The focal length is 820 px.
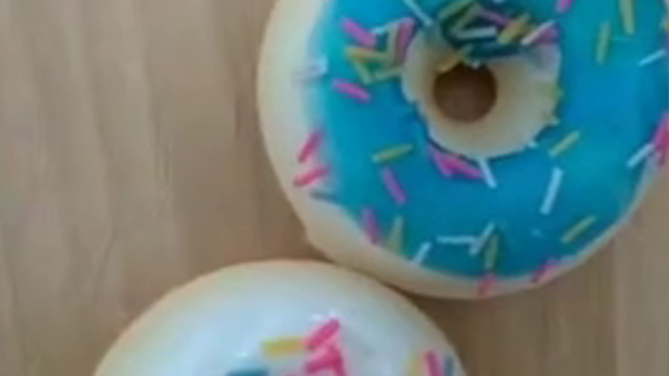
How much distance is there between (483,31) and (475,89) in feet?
0.04

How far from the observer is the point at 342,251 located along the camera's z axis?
97mm

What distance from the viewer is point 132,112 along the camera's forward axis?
0.361 ft

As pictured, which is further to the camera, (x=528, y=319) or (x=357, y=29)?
(x=528, y=319)

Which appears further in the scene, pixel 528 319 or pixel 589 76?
pixel 528 319

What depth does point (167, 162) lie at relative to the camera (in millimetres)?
110

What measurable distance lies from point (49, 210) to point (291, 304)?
0.04 metres

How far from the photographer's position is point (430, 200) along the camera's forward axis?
92 mm

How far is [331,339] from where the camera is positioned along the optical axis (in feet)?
0.31

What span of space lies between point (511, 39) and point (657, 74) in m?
0.02

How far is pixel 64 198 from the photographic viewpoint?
109 millimetres

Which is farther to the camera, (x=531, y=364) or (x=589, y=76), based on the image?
(x=531, y=364)

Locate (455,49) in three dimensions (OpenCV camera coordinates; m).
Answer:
(0.013, -0.015, 0.093)

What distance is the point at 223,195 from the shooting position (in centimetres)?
11.0

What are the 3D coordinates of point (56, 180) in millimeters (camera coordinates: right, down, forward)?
(-37, -1, 109)

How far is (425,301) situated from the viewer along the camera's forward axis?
0.11 m

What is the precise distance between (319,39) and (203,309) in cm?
3.3
